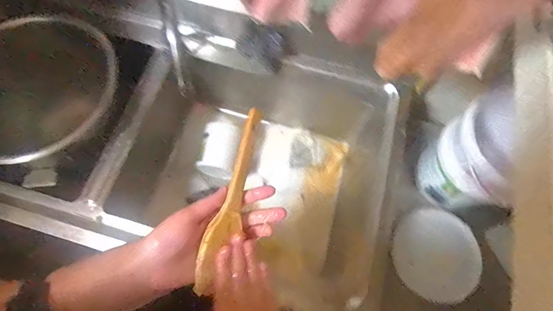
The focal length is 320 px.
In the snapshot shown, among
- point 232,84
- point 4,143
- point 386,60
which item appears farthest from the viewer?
point 232,84

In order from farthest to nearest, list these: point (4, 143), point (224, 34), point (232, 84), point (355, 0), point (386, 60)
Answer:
1. point (232, 84)
2. point (224, 34)
3. point (4, 143)
4. point (386, 60)
5. point (355, 0)

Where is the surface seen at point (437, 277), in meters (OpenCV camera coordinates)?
(0.368, 0.279, 0.734)

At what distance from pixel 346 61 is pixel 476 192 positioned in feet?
1.296

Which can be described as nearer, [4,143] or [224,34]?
[4,143]

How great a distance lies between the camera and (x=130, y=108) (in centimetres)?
71.9

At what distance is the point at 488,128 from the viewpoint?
60.1cm

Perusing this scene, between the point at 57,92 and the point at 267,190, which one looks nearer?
the point at 267,190

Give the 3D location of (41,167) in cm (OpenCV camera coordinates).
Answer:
(-49.4, 2.6, 66.3)

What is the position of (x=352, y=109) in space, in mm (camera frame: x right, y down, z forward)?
(200, -120, 843)

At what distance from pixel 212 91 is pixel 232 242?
0.641m

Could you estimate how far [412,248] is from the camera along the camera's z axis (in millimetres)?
769

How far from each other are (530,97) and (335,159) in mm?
567

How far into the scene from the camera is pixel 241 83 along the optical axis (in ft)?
3.039

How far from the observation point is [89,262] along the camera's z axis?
0.330 meters

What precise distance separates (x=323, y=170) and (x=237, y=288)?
0.594m

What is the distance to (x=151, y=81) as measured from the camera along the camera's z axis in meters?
0.725

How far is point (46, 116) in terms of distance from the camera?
2.204ft

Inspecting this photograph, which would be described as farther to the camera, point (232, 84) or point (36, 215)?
point (232, 84)

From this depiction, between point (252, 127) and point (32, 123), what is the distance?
0.562 m

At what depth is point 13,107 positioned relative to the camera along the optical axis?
2.035 ft

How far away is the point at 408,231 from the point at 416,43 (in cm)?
61.5

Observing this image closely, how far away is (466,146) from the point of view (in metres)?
0.641
